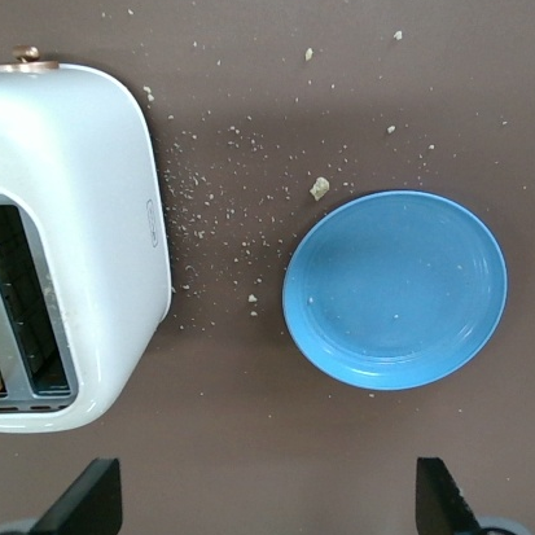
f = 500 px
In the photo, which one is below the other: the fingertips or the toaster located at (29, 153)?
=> the fingertips
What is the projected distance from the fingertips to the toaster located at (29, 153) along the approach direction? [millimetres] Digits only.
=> 100
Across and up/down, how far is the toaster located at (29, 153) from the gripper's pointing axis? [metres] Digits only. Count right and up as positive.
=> -0.129, 0.118
